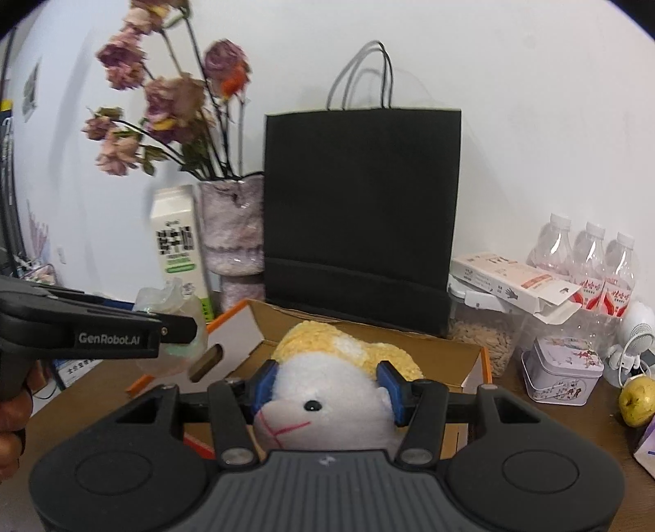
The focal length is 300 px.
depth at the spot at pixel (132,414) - 6.8 cm
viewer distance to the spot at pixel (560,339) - 33.0 cm
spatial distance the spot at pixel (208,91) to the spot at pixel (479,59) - 36.0 cm
